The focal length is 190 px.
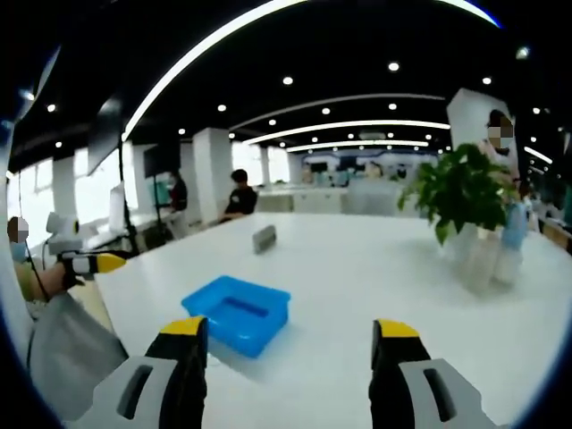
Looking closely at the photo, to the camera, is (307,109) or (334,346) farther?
(307,109)

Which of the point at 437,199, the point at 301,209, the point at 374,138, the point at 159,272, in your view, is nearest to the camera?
the point at 437,199

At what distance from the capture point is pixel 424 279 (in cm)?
36.4

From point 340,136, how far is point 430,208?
5407 millimetres

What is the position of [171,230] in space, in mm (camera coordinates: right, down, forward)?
(-1556, 33, 2157)

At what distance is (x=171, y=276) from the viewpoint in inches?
19.01

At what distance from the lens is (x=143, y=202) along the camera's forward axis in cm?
333.7

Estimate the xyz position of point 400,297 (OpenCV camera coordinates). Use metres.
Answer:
(0.233, 0.145, 0.325)

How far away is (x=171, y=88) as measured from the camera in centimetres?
195.1

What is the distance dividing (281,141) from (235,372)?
595.3cm

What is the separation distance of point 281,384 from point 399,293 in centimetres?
29.7

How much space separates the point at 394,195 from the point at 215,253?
148.6 centimetres

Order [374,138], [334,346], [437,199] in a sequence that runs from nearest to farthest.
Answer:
[334,346], [437,199], [374,138]

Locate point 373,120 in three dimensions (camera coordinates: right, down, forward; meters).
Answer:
(2.117, -2.703, 3.858)

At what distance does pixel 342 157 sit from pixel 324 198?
10.179ft

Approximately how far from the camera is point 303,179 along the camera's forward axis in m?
5.481

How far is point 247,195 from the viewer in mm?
2272

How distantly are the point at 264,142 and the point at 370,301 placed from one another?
595.1cm

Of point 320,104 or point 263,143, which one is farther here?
point 263,143

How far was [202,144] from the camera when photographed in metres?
3.571

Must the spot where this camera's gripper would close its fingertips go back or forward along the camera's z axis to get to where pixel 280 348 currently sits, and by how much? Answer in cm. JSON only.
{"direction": "forward", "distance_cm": 12.3}

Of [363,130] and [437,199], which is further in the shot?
[363,130]

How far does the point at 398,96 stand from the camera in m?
2.560

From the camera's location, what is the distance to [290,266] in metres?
0.523

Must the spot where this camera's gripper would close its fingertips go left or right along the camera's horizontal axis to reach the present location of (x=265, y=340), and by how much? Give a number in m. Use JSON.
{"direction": "left", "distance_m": 0.038}

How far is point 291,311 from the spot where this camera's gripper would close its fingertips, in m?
0.233

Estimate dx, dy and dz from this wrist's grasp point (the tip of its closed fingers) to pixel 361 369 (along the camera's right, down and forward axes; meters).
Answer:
(0.094, 0.130, 0.063)
